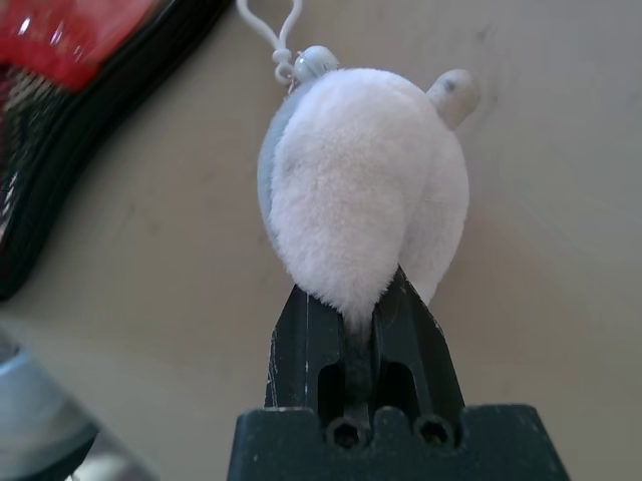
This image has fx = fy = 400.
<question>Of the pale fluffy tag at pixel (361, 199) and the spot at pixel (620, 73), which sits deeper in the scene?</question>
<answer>the spot at pixel (620, 73)</answer>
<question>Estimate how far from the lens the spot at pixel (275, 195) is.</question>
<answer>11 cm</answer>
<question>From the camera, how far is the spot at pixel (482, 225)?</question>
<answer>13 cm</answer>
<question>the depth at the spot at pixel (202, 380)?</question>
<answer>14 cm</answer>
